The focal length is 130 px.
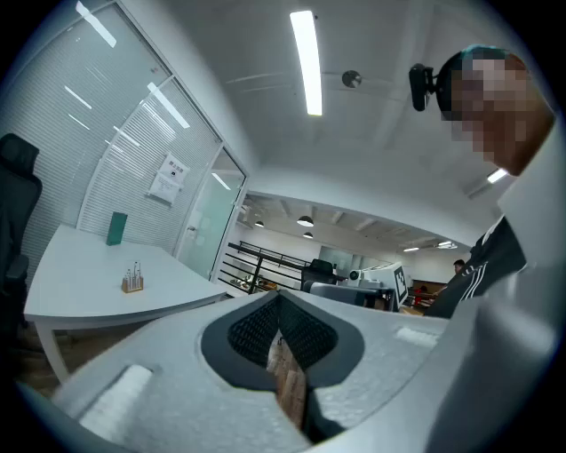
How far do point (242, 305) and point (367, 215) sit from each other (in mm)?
2583

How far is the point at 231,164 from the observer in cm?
214.3

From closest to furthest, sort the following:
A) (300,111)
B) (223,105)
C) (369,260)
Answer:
1. (223,105)
2. (300,111)
3. (369,260)

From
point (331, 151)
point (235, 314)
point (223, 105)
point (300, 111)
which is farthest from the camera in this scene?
point (331, 151)

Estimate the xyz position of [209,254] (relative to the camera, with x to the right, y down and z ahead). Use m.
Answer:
(-1.289, 0.494, 2.147)

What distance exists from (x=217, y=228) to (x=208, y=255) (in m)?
0.49

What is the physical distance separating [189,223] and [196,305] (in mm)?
1379

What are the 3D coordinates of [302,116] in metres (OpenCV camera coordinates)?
(0.379, -2.100, 2.118)

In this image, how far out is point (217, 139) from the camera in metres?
1.61

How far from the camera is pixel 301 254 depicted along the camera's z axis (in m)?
4.68

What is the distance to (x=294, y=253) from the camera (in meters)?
4.72

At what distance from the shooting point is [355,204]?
2.19 m

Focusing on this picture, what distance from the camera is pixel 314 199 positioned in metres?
2.36

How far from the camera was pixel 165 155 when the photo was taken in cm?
102.1

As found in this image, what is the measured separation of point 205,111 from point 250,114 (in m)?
1.08

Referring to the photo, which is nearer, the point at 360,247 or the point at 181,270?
the point at 181,270

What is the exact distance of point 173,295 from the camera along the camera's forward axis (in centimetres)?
53.3

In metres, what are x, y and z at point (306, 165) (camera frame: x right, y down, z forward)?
(0.498, -1.260, 2.602)

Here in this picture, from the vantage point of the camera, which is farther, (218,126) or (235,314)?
(218,126)

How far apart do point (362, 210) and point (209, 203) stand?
253.4cm

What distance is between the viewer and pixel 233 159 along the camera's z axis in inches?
82.26

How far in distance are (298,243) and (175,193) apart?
4.10 meters

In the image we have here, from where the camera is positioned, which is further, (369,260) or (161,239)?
(369,260)
